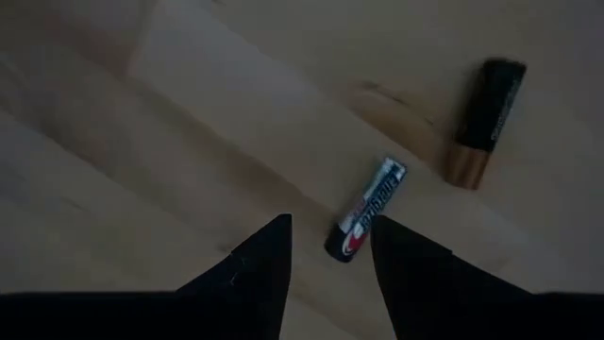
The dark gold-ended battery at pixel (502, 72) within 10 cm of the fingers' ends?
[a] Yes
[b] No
a
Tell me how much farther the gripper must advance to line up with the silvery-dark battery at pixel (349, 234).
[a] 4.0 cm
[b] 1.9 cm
b
